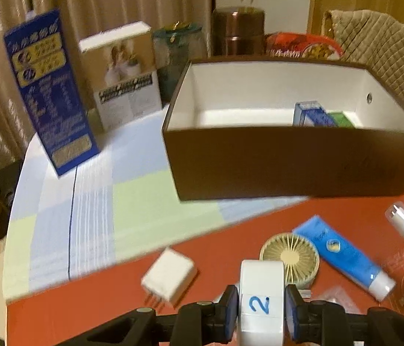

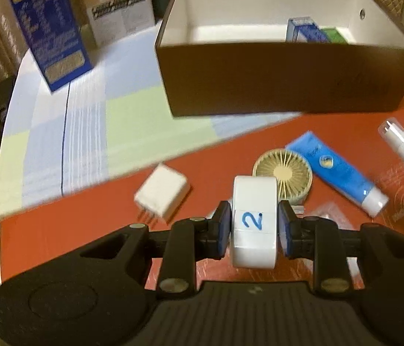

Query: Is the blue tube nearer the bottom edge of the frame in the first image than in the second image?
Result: Yes.
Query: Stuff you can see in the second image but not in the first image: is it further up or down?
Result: Down.
